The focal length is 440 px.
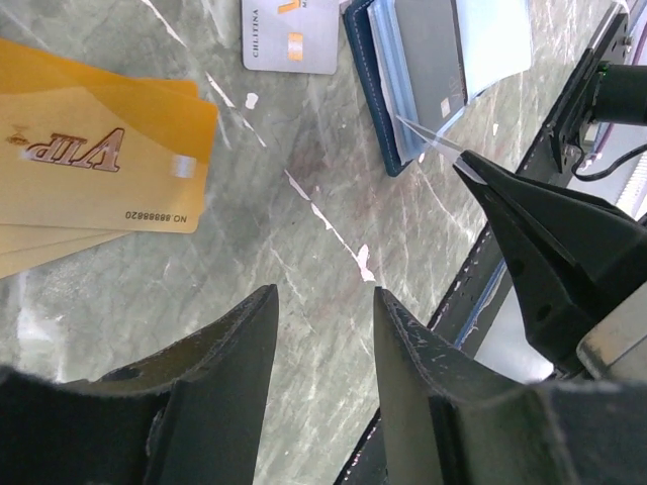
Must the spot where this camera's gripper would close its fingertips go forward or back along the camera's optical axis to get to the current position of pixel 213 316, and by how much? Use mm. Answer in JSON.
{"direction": "forward", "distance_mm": 62}

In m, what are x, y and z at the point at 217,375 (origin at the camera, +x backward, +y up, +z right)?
(-0.078, -0.024, -0.019)

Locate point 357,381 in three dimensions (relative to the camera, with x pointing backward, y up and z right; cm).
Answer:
(-32.0, -10.2, 2.5)

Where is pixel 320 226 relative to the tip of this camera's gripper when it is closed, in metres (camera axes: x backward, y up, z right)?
(-0.097, 0.027, -0.002)

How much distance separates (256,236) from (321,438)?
172 millimetres

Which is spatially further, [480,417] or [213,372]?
[213,372]

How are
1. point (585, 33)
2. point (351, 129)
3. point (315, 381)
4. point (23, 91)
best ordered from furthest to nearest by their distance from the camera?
point (585, 33) > point (315, 381) > point (351, 129) > point (23, 91)

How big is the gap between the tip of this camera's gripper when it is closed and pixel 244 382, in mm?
57

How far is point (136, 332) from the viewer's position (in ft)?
0.607

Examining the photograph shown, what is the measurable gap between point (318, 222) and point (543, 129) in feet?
1.045

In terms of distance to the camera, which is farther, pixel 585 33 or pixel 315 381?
pixel 585 33

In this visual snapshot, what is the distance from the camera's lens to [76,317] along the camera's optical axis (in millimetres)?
166

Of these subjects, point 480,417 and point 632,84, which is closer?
point 480,417

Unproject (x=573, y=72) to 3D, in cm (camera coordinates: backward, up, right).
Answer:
(-45.8, 18.5, 27.1)

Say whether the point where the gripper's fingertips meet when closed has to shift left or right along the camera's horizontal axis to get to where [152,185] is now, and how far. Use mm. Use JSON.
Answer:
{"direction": "left", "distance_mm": 66}

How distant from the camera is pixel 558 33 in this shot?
1.294 feet

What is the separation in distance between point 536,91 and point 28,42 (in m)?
0.397

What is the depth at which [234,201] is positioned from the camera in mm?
201

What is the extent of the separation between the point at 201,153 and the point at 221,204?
2.6cm

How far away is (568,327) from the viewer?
0.457 ft

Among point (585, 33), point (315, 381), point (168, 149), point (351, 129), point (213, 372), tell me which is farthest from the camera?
point (585, 33)

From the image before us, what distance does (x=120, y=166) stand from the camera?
160 millimetres

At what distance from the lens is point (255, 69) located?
0.189 meters

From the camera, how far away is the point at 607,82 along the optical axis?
46.0 centimetres

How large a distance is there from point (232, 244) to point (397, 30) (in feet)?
0.460

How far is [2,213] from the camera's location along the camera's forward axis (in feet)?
0.459

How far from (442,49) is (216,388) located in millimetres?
245
